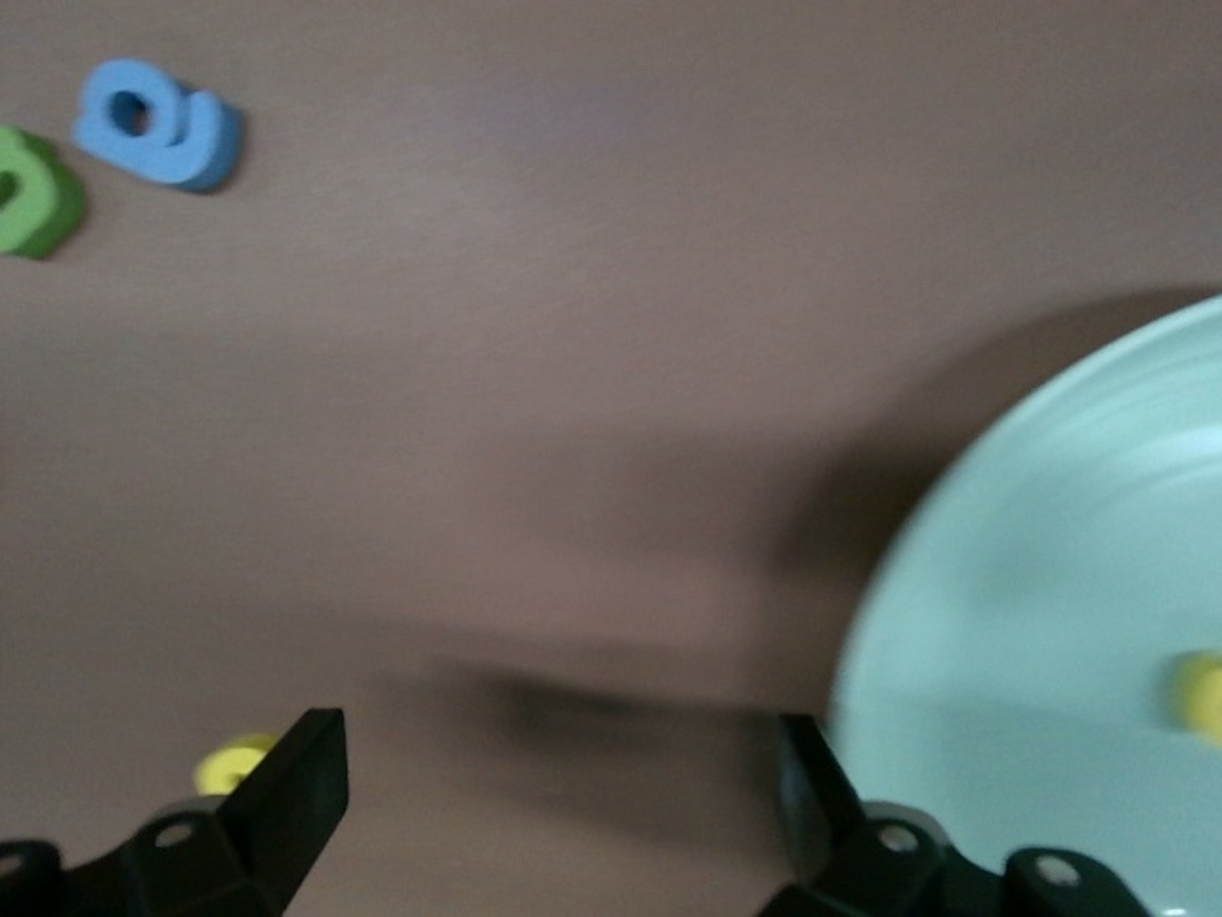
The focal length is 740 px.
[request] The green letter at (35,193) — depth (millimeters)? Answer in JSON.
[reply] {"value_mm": 176}
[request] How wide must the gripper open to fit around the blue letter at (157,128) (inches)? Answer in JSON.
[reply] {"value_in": 0.9}
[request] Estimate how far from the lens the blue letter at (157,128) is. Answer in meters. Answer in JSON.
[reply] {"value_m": 0.170}
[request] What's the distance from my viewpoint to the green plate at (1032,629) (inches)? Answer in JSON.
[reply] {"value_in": 6.7}
